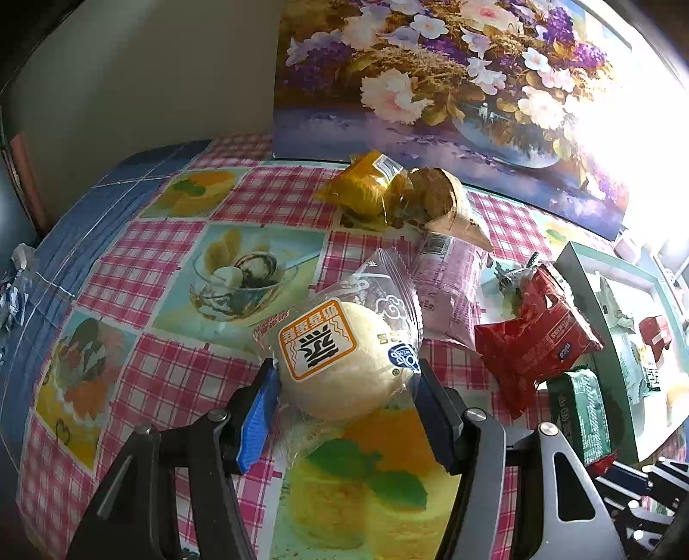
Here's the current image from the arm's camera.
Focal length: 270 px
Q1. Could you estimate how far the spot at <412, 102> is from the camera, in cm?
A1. 25.0

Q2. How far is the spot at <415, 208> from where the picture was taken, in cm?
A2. 25.1

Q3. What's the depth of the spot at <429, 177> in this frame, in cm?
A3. 22.4

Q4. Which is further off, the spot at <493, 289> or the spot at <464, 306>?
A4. spot at <493, 289>

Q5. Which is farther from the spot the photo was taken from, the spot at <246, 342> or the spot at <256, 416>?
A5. spot at <246, 342>

